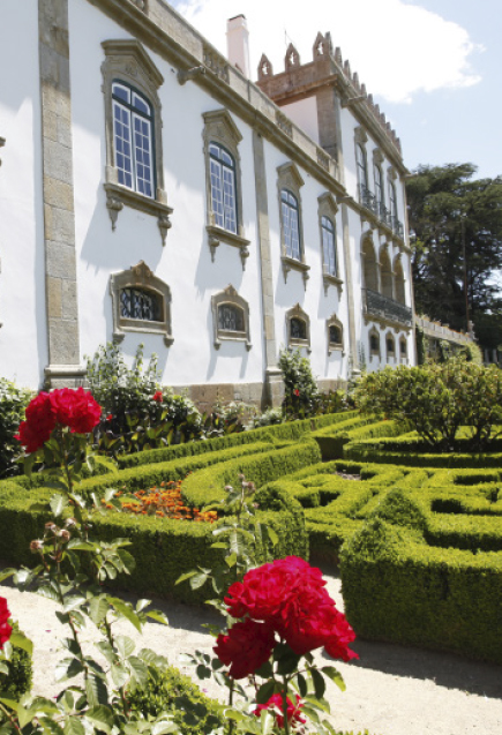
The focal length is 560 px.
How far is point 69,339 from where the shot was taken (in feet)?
26.9

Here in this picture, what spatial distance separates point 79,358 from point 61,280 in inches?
45.5

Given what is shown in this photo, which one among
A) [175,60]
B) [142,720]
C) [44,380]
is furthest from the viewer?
[175,60]

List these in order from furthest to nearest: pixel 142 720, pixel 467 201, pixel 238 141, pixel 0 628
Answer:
pixel 467 201
pixel 238 141
pixel 142 720
pixel 0 628

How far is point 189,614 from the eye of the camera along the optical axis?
4000mm

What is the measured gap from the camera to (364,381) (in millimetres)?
9906

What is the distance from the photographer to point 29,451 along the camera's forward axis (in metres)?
2.29

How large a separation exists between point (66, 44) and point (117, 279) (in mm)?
3633

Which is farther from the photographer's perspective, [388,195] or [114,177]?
[388,195]

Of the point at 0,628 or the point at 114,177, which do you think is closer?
the point at 0,628

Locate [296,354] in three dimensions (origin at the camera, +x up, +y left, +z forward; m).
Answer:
(0.33, -1.18, 14.64)

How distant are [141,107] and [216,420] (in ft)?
19.5

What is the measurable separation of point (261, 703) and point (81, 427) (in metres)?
1.29

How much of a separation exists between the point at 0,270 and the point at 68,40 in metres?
4.01

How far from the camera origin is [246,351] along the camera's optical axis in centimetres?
1278

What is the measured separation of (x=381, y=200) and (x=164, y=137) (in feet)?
54.4

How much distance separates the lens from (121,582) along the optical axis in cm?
447

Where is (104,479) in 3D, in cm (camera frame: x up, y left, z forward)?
(-121, 158, 602)

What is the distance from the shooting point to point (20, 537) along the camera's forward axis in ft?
16.0

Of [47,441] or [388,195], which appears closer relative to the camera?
[47,441]

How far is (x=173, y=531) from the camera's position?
421 centimetres

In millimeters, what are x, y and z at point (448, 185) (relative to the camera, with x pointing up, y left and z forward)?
(15576, -16858, 47656)

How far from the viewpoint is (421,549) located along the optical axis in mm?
3670
